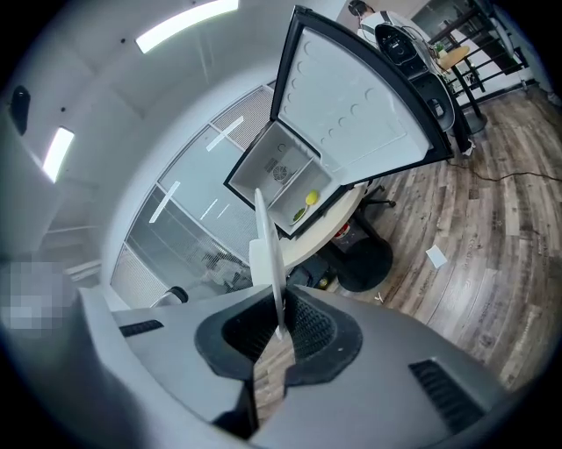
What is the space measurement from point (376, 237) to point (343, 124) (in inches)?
41.07

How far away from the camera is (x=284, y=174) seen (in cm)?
78.0

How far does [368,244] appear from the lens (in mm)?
1129

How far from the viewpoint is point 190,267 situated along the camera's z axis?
157.2 centimetres

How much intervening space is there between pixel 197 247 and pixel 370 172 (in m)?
1.925

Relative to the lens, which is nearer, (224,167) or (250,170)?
(250,170)

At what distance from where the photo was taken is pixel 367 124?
0.257m

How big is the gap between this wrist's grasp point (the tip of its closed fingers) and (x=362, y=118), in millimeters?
408

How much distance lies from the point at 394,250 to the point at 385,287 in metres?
0.319

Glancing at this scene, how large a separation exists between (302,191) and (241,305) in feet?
2.575

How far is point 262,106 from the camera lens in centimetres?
165.7

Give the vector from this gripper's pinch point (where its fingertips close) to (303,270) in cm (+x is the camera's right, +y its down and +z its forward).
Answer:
(26.8, 54.6, 144.7)

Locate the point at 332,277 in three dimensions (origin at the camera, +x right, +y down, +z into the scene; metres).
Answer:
(0.511, 0.570, 1.243)

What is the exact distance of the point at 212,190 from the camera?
5.182 ft

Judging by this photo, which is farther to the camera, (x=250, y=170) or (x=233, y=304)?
(x=250, y=170)

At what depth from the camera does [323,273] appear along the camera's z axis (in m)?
1.304

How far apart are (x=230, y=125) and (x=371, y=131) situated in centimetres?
200.8

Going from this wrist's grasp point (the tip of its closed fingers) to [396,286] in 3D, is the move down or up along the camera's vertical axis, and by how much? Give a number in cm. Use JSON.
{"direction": "down", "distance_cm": 39.3}

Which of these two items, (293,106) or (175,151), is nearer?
(293,106)

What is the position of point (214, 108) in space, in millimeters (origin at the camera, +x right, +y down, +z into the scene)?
(-1016, -1715, 1514)

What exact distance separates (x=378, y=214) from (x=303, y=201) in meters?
1.020

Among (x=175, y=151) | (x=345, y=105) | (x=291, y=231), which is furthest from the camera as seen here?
(x=175, y=151)

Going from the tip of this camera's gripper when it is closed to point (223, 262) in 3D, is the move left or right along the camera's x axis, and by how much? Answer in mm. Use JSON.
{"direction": "left", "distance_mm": 771}

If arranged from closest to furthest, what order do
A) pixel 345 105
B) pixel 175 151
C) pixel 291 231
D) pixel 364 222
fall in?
pixel 345 105
pixel 291 231
pixel 364 222
pixel 175 151

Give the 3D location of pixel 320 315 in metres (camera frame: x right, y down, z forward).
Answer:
(0.021, 0.053, 0.064)

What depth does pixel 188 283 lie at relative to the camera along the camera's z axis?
5.163 feet

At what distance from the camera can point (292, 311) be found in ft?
0.289
